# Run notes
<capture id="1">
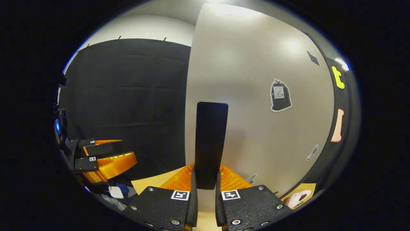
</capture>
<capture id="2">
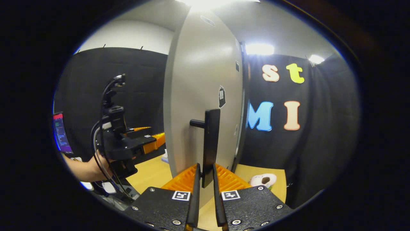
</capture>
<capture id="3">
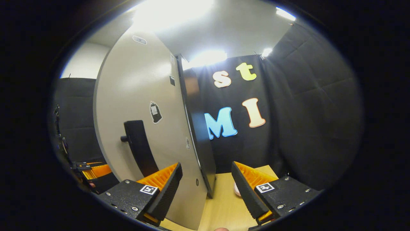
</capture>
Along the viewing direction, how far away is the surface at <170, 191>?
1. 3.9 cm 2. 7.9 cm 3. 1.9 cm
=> 2.
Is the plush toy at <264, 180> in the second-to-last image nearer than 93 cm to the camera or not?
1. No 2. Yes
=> 2.
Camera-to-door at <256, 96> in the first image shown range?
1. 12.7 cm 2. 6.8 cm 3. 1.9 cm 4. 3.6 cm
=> 1.
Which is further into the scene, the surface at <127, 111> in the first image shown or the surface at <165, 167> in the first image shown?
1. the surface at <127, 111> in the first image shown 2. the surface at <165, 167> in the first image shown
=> 2.
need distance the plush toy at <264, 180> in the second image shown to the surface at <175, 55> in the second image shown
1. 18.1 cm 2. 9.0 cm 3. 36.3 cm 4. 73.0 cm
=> 4.
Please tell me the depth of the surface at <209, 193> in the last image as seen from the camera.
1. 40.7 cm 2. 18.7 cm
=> 1.
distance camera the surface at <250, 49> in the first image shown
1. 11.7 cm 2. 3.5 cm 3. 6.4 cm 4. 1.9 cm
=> 1.
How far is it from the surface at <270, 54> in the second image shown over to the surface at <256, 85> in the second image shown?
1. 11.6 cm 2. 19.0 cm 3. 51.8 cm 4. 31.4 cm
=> 3.
